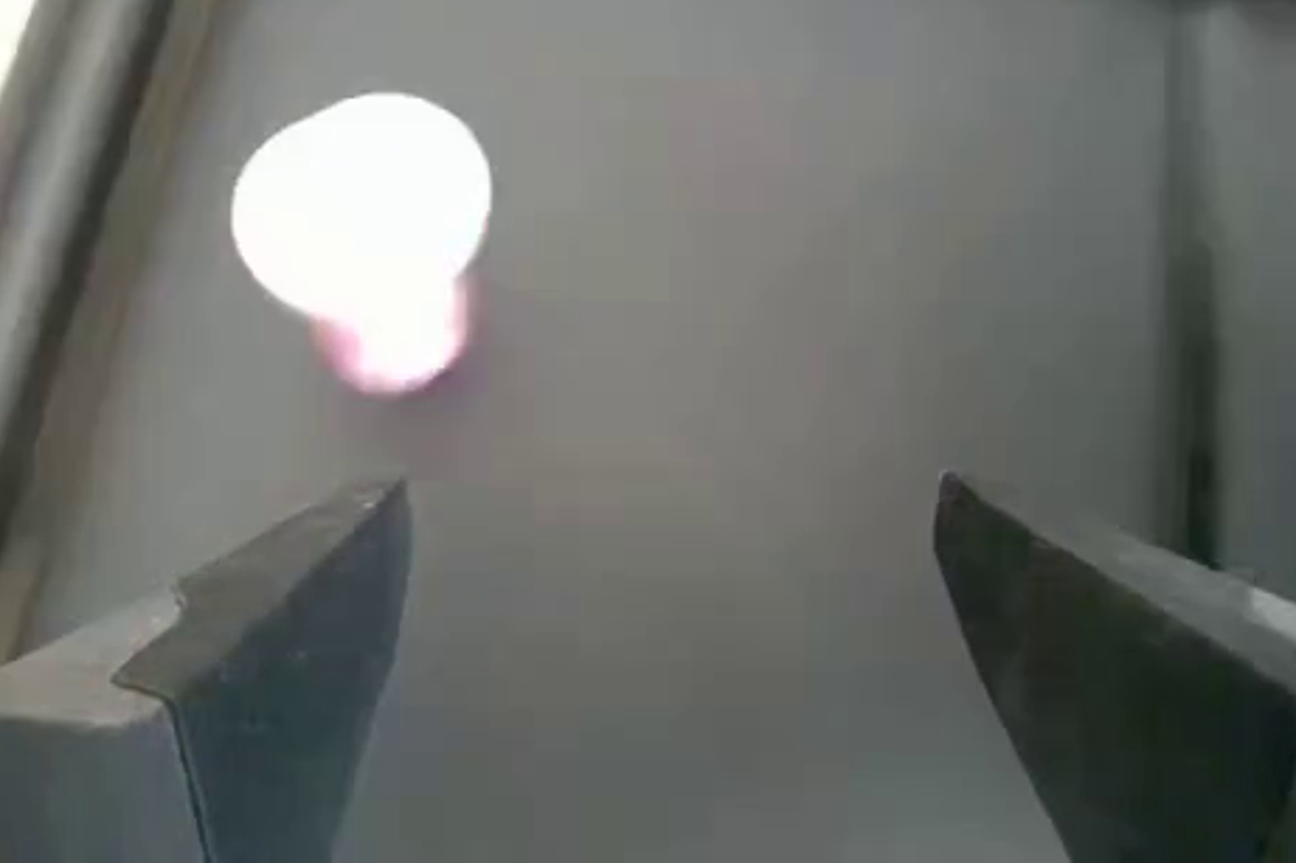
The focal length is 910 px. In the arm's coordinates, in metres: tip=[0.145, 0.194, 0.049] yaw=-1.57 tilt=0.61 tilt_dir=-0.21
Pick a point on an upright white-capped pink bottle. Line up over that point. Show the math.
Upright white-capped pink bottle: at (369, 231)
Going straight down, the gripper lands at: (596, 548)
Offset right in the picture ≈ -0.037 m
Offset up in the picture ≈ 0.034 m
Picture right, in the arm's axes = (cos(yaw), sin(yaw)) = (cos(-1.57), sin(-1.57)) = (0.001, -1.000)
Picture up, in the arm's axes = (-sin(yaw), cos(yaw)) = (1.000, 0.001)
Move = offset right × picture right + offset up × picture up = -0.037 × (0.001, -1.000) + 0.034 × (1.000, 0.001) = (0.034, 0.037) m
New position = tip + move = (0.145, 0.194) + (0.034, 0.037) = (0.179, 0.231) m
Length of the move = √(0.034² + 0.037²) = 0.050 m
Lined up already (within 0.02 m)? 0.050 ≥ 0.02, so no
